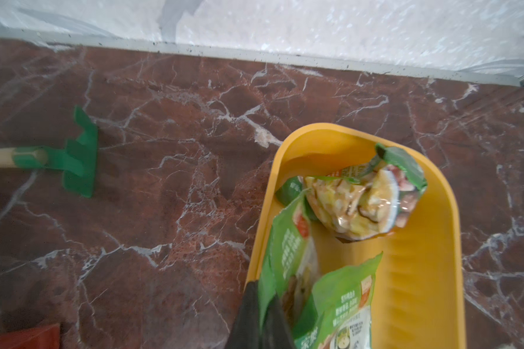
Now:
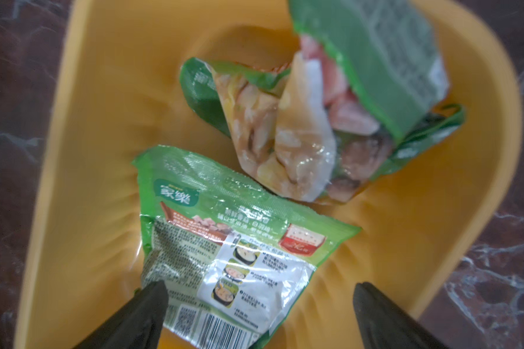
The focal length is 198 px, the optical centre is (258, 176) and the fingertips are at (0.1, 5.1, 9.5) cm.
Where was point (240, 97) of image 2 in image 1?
[338, 188]
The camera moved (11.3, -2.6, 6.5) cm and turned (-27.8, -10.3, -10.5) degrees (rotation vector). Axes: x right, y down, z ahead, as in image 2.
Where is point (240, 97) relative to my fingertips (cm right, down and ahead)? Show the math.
In image 1: (338, 188)
Lens distortion: small
With the camera's turn undone = (338, 188) rotated by (27.8, 10.3, 10.5) degrees = (398, 105)
Shift in x = 398 - 240 = 158 px
Pixels from centre = 398 - 258 = 140 px
Depth = (focal length · move right - pixels from centre · move ahead) / shift = (198 · 11.3 - 140 · 6.5) / 158 = (2237.4 - 910) / 158 = 1327.4 / 158 = 8.4 cm
Right of the camera ≈ -0.8 cm
Down from the camera ≈ -3.2 cm
Offset = (right, down, depth) - fingertips = (-0.8, -3.2, 8.4) - (0.1, 5.1, 9.5) = (-0.9, -8.3, -1.1) cm
Is that point where the fingertips would close? no
